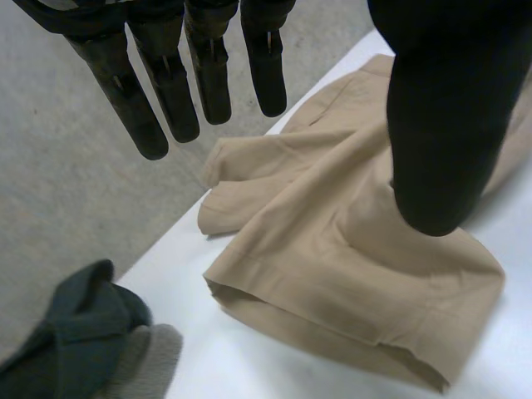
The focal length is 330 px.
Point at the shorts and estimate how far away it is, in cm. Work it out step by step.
Position in the image: (76, 333)
Endpoints: (42, 320), (116, 373)
Size in the image = √((116 - 42)² + (373 - 320)²) = 91 px
Actual size ≈ 8.3 cm
Depth = focal length × actual size / size in the image = 330 × 8.3 / 91 = 30.1 cm
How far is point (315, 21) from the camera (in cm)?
82.8
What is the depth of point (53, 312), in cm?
34.2
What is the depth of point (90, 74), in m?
0.59
